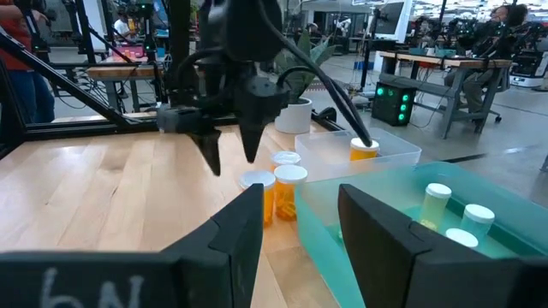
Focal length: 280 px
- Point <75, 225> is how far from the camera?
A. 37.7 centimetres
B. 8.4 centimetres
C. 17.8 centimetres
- A
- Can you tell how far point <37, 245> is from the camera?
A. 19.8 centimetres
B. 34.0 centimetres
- B
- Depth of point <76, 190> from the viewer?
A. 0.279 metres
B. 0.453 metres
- B
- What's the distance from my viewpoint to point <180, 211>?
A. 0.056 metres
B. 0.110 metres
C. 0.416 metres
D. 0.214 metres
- C
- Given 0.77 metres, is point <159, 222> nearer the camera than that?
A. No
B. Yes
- B
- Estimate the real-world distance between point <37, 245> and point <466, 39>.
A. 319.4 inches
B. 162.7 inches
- B
